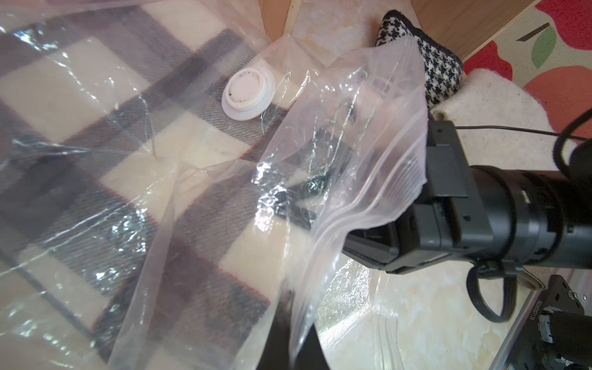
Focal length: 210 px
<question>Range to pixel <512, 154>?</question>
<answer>29.3 centimetres.</answer>
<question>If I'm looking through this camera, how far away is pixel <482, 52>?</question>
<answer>Depth: 49.0 centimetres.</answer>
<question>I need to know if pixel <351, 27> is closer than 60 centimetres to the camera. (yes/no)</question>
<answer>yes</answer>
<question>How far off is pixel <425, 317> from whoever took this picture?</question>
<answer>Pixel <425, 317> sits about 28.9 centimetres away.</answer>
